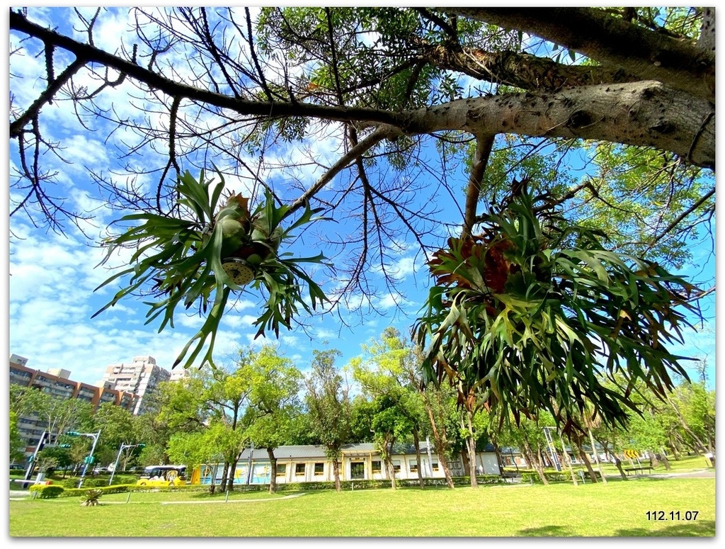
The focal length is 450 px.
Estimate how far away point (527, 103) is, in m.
2.35
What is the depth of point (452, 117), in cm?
265.9
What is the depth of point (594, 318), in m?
2.18
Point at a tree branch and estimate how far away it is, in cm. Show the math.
Pixel: (612, 44)
Edges: (444, 9), (714, 74)
Apparent span = sqrt((714 - 444)^2 + (74 - 9)^2) = 278 px
Actual span ≈ 114.5 cm
Distance = focal length * actual span / apparent span = 450 * 114.5 / 278 = 185.3 cm
